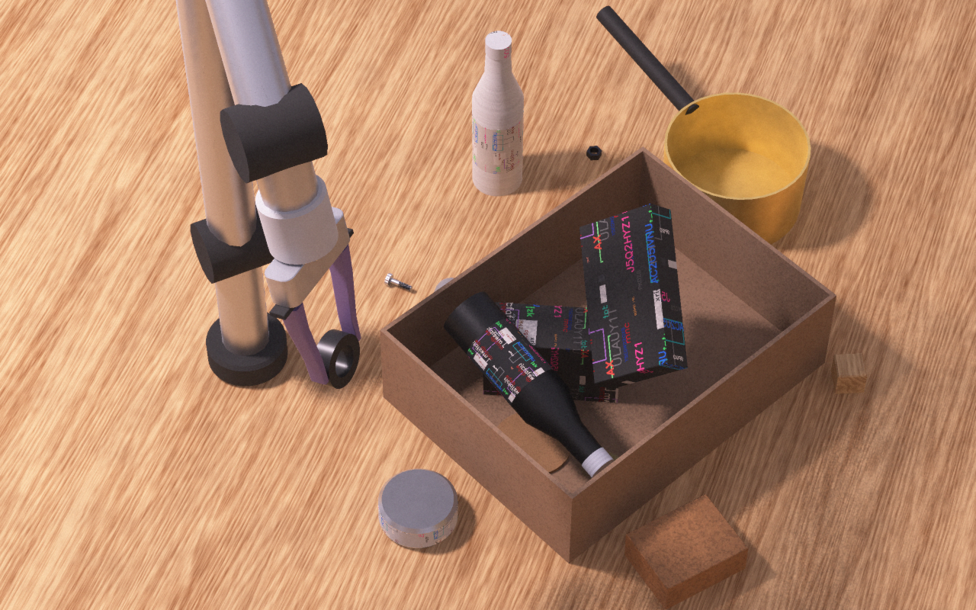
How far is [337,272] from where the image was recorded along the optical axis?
2354mm

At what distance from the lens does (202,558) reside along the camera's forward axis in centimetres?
264.1

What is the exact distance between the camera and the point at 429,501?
2.65m

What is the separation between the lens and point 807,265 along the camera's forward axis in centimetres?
290.0

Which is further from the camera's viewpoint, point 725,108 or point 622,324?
point 725,108

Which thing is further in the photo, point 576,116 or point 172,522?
point 576,116

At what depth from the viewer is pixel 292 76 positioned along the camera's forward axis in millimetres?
3092

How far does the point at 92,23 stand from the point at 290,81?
27.6 centimetres

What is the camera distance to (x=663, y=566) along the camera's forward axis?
258.8 centimetres

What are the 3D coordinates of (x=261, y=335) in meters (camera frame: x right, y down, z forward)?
(-0.251, 0.034, 2.756)

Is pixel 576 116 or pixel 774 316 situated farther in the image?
pixel 576 116

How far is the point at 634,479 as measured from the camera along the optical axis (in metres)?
2.63

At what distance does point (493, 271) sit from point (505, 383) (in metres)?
0.18

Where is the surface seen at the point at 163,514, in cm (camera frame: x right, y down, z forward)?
(-34.9, 22.5, 267.7)

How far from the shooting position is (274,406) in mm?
2768

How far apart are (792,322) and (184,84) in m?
0.83

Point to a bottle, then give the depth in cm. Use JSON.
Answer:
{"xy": [523, 377], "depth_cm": 262.8}

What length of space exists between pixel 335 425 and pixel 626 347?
1.130 ft
